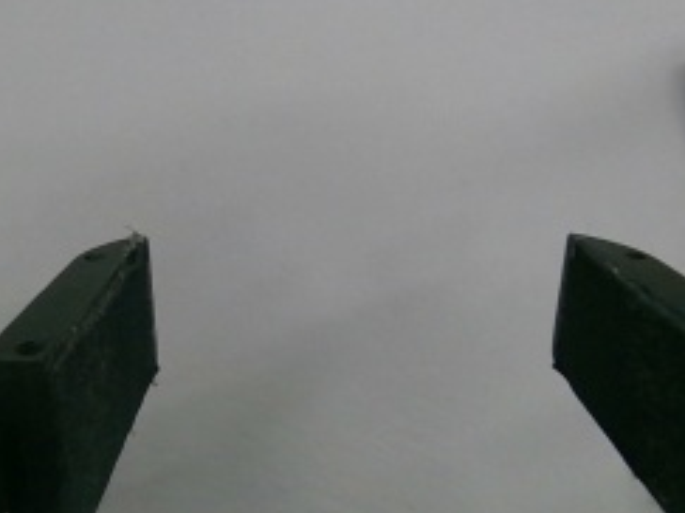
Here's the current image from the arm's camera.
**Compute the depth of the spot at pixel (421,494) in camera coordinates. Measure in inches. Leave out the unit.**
5.3

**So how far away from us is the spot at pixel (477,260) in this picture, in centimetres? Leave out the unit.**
17.0

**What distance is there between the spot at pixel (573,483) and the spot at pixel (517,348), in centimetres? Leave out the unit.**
3.3

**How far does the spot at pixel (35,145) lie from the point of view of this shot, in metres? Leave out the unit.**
0.165

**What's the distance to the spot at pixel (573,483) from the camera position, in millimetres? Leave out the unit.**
142

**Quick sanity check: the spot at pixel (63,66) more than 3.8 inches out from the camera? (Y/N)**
Y

